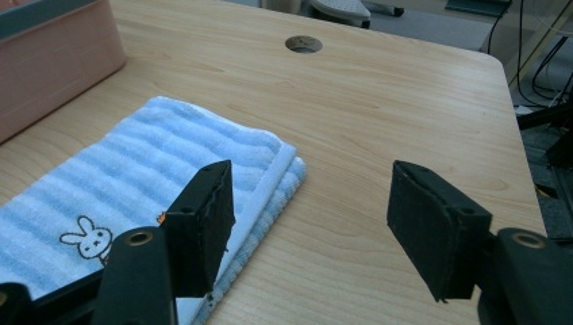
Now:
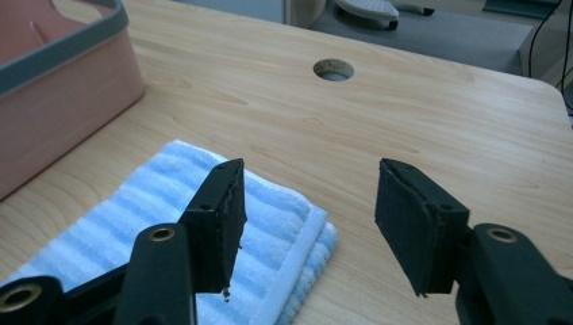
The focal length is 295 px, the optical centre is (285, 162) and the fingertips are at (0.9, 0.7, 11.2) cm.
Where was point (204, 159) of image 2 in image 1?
[185, 109]
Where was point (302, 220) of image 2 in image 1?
[273, 152]
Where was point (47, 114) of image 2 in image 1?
[34, 70]
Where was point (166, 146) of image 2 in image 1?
[149, 101]
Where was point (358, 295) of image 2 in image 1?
[324, 215]
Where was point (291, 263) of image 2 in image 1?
[264, 185]
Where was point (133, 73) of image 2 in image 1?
[114, 41]
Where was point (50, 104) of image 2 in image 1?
[36, 61]
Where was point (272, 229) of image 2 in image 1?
[247, 162]
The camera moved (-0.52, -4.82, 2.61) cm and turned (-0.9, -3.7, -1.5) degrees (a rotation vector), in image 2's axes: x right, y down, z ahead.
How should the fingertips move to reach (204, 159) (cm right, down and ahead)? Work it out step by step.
Same point in image 1: (185, 109)
Lens distortion: small
Corrected for the turn = (185, 109) rotated by (0.9, 3.7, 1.5) degrees = (207, 103)
Disparity in y = 103 - 159 = -56 px
Pixels from centre = 103 - 162 = -59 px
Depth = (focal length * move down - pixels from centre * move ahead) / disparity = (295 * (-4.82) - (-59) * 2.61) / (-56) = (-1421.9 - (-153.99)) / (-56) = -1267.91 / (-56) = 22.6 cm
Right of the camera = (x - centre x) * depth / focal length = (204 - 285) * 22.6 / 295 = -6.2 cm
Down from the camera = (y - centre y) * depth / focal length = (159 - 162) * 22.6 / 295 = -0.2 cm
From the fingertips = (right, down, depth) - fingertips = (-6.2, -0.2, 22.6) - (0.9, 0.7, 11.2) = (-7.1, -0.9, 11.4) cm
Would the fingertips close on that exact spot? no
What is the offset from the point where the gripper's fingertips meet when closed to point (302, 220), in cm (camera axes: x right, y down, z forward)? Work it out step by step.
Same point in image 1: (273, 152)
Lens distortion: small
Corrected for the turn = (273, 152) rotated by (0.9, 3.7, 1.5) degrees = (292, 147)
Disparity in y = 147 - 220 = -73 px
Pixels from centre = 147 - 162 = -15 px
Depth = (focal length * move down - pixels from centre * move ahead) / disparity = (295 * (-4.82) - (-15) * 2.61) / (-73) = (-1421.9 - (-39.15)) / (-73) = -1382.75 / (-73) = 18.9 cm
Right of the camera = (x - centre x) * depth / focal length = (302 - 285) * 18.9 / 295 = 1.1 cm
Down from the camera = (y - centre y) * depth / focal length = (220 - 162) * 18.9 / 295 = 3.7 cm
From the fingertips = (right, down, depth) - fingertips = (1.1, 3.7, 18.9) - (0.9, 0.7, 11.2) = (0.2, 3.0, 7.7) cm
Would the fingertips close on that exact spot? no
